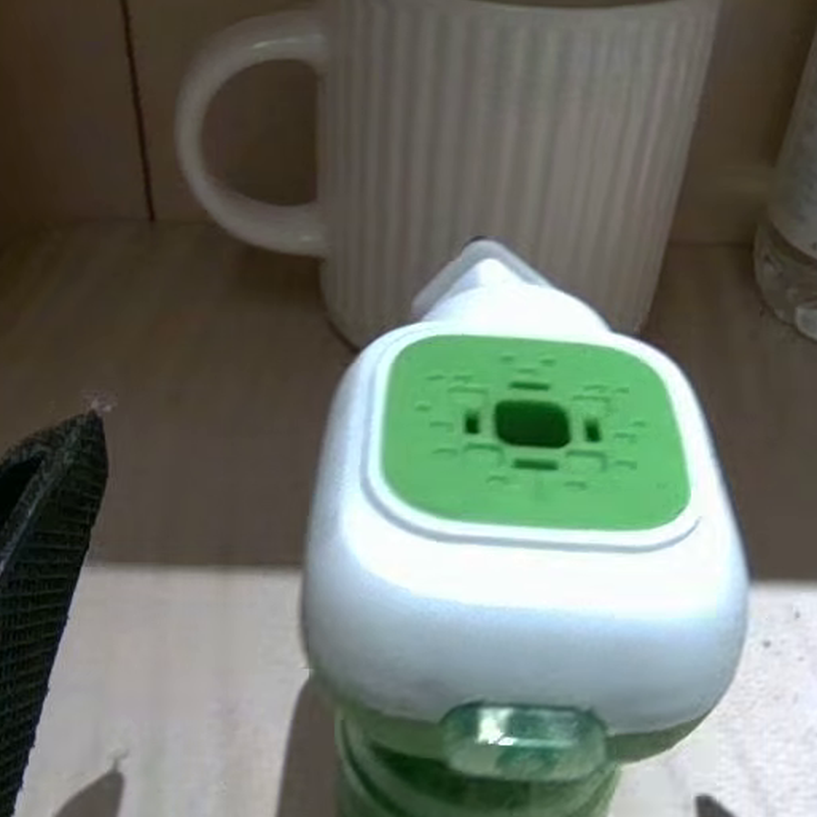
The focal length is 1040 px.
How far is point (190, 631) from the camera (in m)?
0.200
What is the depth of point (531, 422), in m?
0.119
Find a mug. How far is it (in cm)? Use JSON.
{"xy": [507, 34], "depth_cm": 19.7}
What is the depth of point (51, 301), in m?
0.273
